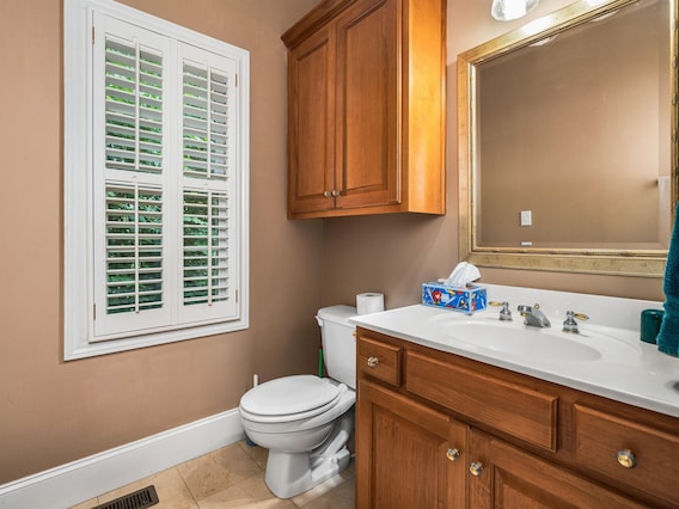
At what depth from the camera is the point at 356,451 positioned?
129cm

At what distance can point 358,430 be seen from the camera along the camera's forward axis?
1.29 metres

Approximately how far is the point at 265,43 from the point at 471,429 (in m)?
2.23

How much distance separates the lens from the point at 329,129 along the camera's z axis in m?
1.82

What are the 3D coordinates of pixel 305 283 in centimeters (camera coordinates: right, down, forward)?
(-22, 19, 233)

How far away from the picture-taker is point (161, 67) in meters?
1.72

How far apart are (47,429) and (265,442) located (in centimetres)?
93

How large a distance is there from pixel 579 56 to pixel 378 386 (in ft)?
4.43

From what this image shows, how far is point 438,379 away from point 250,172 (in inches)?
61.5

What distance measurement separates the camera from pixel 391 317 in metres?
1.33

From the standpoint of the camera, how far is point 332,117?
1.79 metres

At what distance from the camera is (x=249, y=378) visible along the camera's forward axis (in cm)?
210

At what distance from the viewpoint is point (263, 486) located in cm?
165

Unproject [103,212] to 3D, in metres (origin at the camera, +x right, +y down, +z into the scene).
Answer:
(-1.05, -0.19, 1.60)

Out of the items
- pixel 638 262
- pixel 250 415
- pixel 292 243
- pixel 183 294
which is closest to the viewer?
pixel 638 262

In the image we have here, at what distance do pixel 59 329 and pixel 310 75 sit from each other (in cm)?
173

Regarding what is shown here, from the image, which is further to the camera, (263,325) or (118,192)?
(263,325)

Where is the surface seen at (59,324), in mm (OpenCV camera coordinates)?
(-1198, 300, 1541)

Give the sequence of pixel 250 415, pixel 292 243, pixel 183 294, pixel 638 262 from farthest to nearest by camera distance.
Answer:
pixel 292 243
pixel 183 294
pixel 250 415
pixel 638 262

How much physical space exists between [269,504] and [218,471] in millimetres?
379

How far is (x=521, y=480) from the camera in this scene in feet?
2.71

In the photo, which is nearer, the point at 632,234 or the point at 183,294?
the point at 632,234
